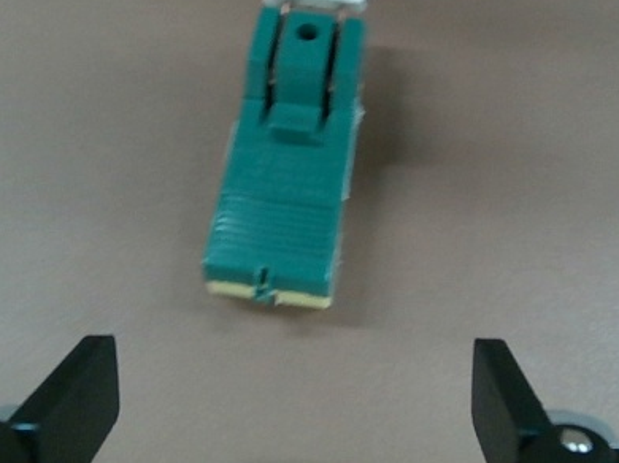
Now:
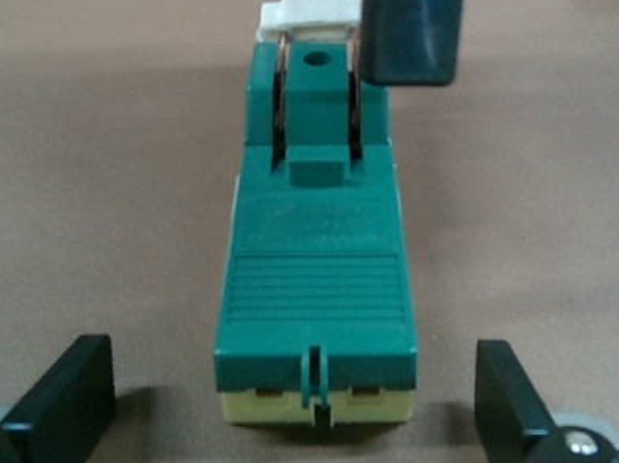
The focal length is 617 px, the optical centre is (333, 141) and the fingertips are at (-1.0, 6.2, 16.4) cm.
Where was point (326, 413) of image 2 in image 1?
[272, 299]
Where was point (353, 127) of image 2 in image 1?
[326, 92]
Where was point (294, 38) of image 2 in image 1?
[295, 5]
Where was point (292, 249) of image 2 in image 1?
[263, 194]
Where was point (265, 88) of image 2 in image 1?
[263, 54]
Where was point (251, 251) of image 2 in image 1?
[235, 192]
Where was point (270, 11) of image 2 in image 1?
out of view
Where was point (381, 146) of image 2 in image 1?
[345, 112]
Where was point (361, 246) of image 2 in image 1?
[310, 198]
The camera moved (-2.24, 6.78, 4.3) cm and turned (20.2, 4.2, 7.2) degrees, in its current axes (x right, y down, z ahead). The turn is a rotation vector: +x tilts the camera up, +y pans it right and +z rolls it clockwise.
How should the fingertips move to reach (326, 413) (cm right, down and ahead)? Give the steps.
Same point in image 1: (272, 299)
Lens distortion: small
Corrected for the turn = (272, 299) rotated by (-20.2, -4.2, -7.2) degrees = (250, 580)
Parallax in y = 580 - 413 = 167 px
Pixels from centre = 580 - 141 = 439 px
Depth = (focal length · move down - pixels from centre · move ahead) / parallax = (617 · 6.78 - 439 · 4.3) / 167 = (4183.26 - 1887.7) / 167 = 2295.56 / 167 = 13.7 cm
Right of the camera = (x - centre x) · depth / focal length = (326 - 333) · 13.7 / 617 = -0.2 cm
Down from the camera = (y - centre y) · depth / focal length = (413 - 141) · 13.7 / 617 = 6.0 cm
From the fingertips = (right, down, depth) - fingertips = (-0.2, 6.0, 13.7) - (-1.0, 6.2, 16.4) = (0.8, -0.2, -2.7) cm
Is that point where the fingertips would close? maybe
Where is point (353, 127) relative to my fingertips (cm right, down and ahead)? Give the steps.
Same point in image 1: (326, 92)
Lens distortion: small
Corrected for the turn = (326, 92) rotated by (-20.2, -4.2, -7.2) degrees = (287, 318)
Parallax in y = 318 - 127 = 191 px
Pixels from centre = 318 - 141 = 177 px
Depth = (focal length · move down - pixels from centre · move ahead) / parallax = (617 · 6.78 - 177 · 4.3) / 191 = (4183.26 - 761.1) / 191 = 3422.16 / 191 = 17.9 cm
Right of the camera = (x - centre x) · depth / focal length = (353 - 333) · 17.9 / 617 = 0.6 cm
Down from the camera = (y - centre y) · depth / focal length = (127 - 141) · 17.9 / 617 = -0.4 cm
From the fingertips = (right, down, depth) - fingertips = (0.6, -0.4, 17.9) - (-1.0, 6.2, 16.4) = (1.6, -6.6, 1.5) cm
Is that point where the fingertips would close? no
